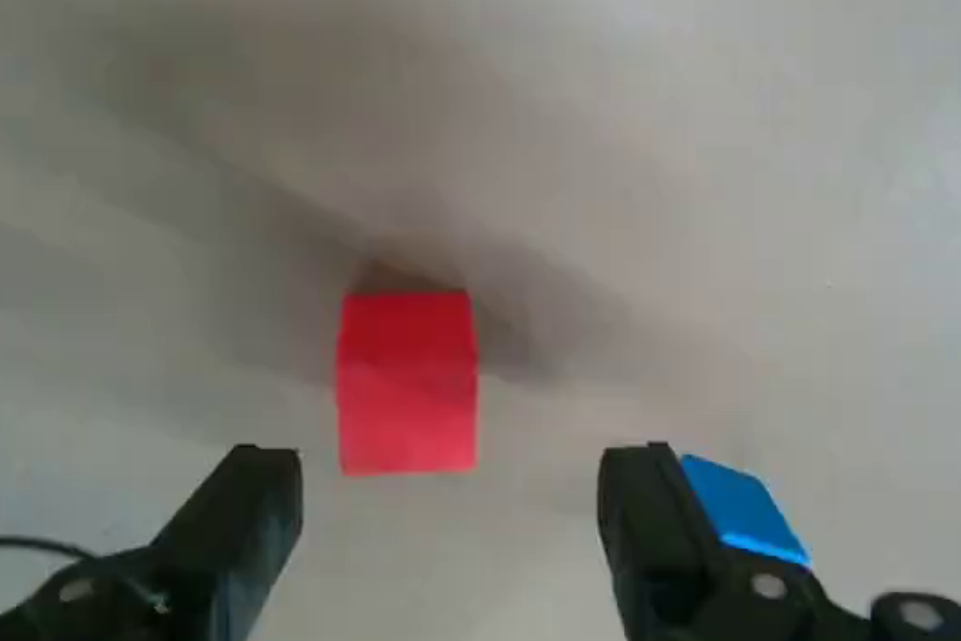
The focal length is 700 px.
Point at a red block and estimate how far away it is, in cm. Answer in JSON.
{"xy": [406, 379], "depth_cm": 16.8}
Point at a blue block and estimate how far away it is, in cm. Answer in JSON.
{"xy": [739, 507], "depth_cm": 22.8}
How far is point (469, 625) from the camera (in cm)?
26.3
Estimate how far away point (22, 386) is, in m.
0.196
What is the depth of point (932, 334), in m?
0.233
